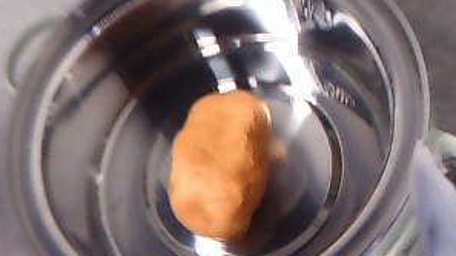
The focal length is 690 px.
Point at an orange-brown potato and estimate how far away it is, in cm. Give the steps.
Position in the image: (218, 173)
Opposite edges: (213, 237), (226, 92)
Size in pixels = sqrt((226 - 213)^2 + (237 - 92)^2) = 146 px
Physical size: about 8.4 cm
Distance from the camera = focal length * physical size / size in pixels = 690 * 8.4 / 146 = 39.7 cm
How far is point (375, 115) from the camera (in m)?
0.404
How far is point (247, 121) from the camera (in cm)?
40.1
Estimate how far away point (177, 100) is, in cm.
48.4
